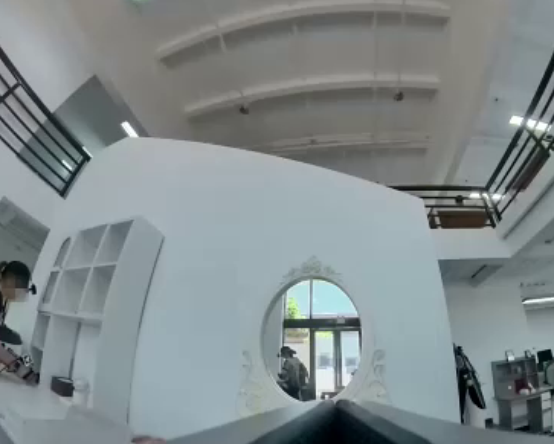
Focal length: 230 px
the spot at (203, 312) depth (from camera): 116.3 cm.
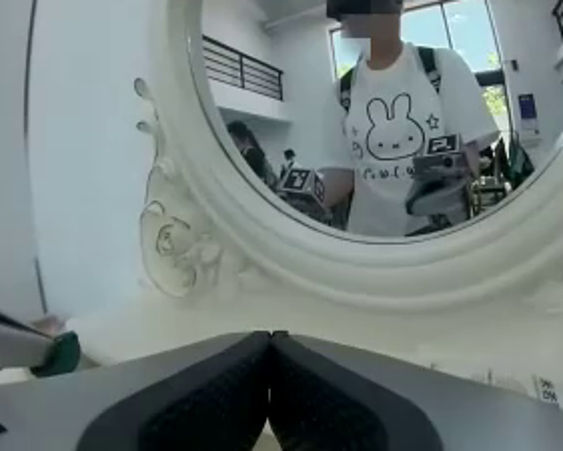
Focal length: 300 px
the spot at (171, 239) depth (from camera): 35.7 cm.
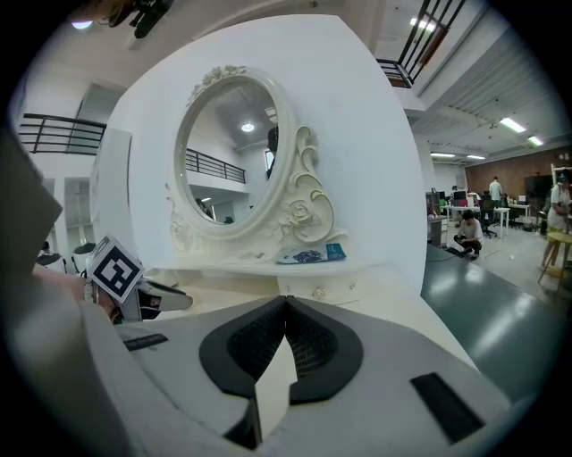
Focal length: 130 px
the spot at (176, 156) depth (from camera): 43.8 cm.
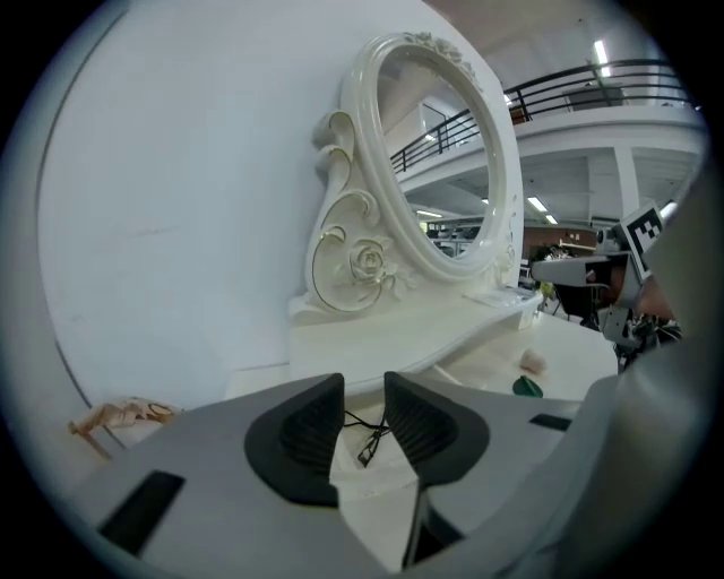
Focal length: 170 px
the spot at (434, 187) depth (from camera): 388.9 cm.
